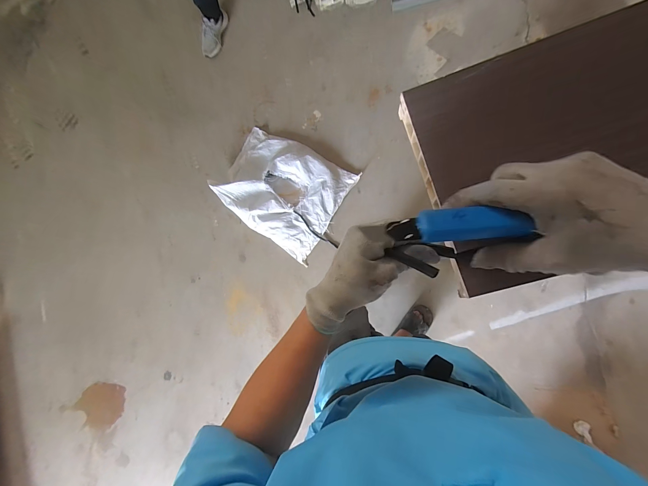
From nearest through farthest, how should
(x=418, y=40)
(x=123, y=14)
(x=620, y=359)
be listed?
(x=620, y=359), (x=418, y=40), (x=123, y=14)

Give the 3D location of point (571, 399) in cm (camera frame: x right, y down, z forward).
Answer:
(93.3, 58.8, 105.0)

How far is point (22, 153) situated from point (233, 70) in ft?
4.15

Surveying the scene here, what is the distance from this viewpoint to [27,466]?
1.59 meters

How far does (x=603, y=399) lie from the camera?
39.97 inches

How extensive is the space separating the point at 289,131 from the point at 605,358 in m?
1.59

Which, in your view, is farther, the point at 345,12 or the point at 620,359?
the point at 345,12

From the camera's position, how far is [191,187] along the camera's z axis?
1.44m

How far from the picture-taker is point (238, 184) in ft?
4.30

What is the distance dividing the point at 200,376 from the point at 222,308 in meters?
0.38

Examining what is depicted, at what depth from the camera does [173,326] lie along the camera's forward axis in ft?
4.78

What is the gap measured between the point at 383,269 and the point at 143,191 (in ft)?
5.21

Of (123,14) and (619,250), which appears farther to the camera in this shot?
(123,14)

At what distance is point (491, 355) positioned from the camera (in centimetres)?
112.2

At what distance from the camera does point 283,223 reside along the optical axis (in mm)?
1319

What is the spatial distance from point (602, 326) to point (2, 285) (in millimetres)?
2963

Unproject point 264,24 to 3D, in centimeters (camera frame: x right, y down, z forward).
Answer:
(-29.7, -108.8, 139.1)

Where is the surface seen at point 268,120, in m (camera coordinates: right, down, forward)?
(-0.281, -0.618, 1.409)

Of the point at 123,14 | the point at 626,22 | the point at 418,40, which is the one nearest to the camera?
the point at 626,22

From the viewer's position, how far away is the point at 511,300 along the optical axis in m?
1.13

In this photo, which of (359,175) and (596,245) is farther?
(359,175)

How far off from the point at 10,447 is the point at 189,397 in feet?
3.97

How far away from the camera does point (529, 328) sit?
1.09 m
